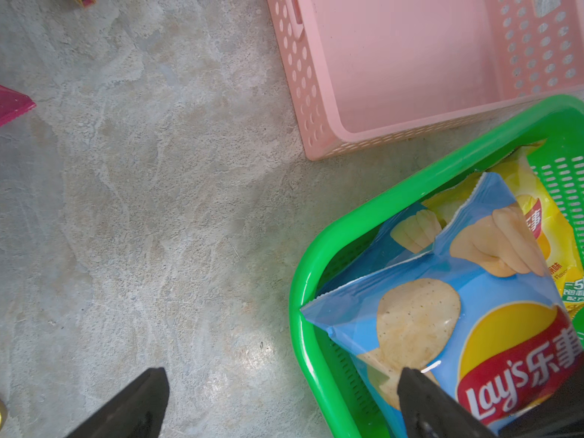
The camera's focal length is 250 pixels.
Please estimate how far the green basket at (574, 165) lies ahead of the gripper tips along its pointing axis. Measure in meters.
~0.209m
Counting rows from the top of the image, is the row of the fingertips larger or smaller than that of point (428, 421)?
smaller
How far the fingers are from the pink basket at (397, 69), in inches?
~13.0in
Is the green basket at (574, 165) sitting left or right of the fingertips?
right
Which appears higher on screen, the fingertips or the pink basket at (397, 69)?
the pink basket at (397, 69)
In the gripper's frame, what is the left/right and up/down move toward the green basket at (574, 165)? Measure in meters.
right 0.311m and up 0.026m
